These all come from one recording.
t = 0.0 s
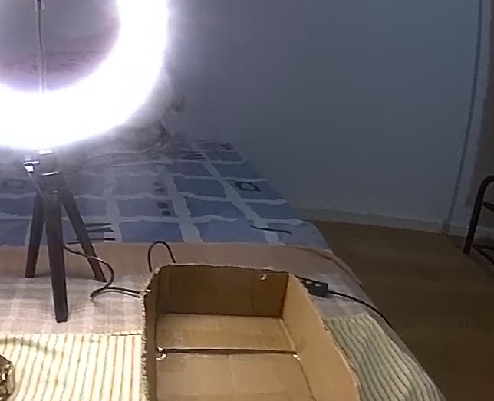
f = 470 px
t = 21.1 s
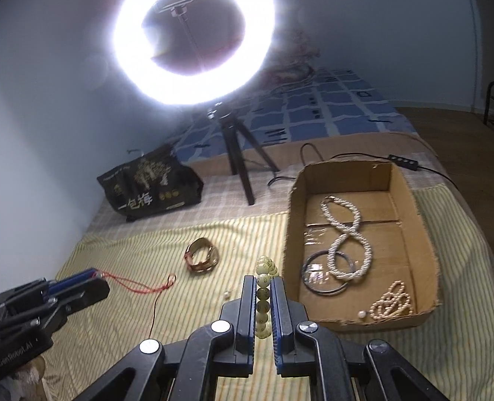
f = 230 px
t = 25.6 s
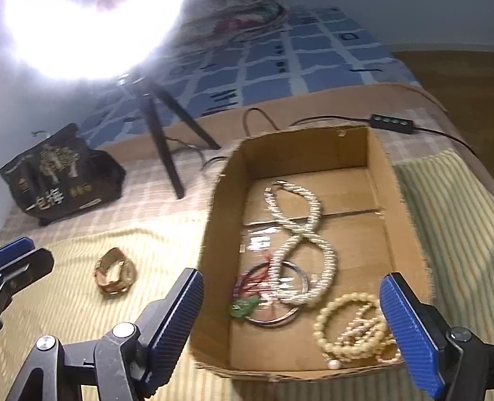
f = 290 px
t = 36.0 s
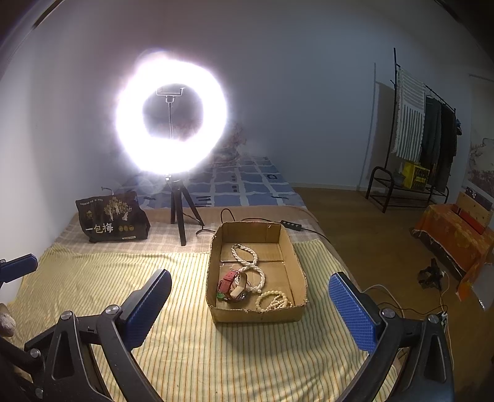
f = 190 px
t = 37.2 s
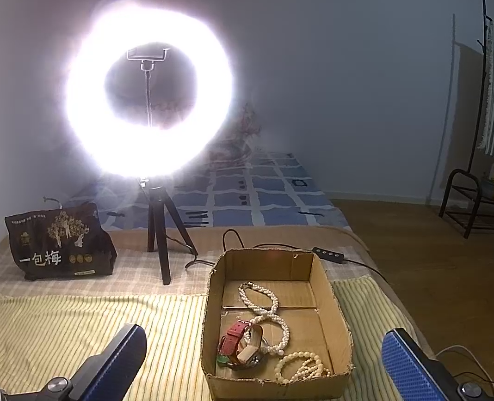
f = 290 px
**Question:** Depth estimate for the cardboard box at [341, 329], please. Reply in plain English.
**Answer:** Looks like 0.33 m.

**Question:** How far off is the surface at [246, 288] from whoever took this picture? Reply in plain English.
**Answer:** Maybe 0.48 m.

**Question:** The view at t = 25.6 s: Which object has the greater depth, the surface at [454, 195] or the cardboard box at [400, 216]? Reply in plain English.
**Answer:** The surface at [454, 195] lies farther out.

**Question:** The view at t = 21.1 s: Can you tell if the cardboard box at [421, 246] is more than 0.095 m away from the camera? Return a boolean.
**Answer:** true

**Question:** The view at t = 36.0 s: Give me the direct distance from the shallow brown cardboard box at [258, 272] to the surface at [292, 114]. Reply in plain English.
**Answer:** approx 1.62 m

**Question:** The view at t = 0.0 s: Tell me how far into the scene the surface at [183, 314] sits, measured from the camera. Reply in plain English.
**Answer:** Around 0.54 m.

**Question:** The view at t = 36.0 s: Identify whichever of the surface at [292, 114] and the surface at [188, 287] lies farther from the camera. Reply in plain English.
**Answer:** The surface at [292, 114].

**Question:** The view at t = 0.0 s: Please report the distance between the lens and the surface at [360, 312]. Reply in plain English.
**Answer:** Approximately 0.62 m.

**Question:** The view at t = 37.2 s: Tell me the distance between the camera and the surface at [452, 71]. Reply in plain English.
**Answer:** Approximately 1.54 m.

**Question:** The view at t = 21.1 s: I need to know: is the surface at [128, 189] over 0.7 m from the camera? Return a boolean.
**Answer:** false

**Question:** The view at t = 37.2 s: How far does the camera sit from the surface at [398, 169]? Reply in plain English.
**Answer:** Its depth is about 1.84 m.

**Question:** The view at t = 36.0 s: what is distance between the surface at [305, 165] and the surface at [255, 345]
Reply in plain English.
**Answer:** Roughly 1.81 m.

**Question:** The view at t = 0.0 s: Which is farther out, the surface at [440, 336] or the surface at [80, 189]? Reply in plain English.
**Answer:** The farther one is the surface at [440, 336].

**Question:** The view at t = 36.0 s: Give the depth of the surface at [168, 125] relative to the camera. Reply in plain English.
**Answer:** 0.41 m or so.

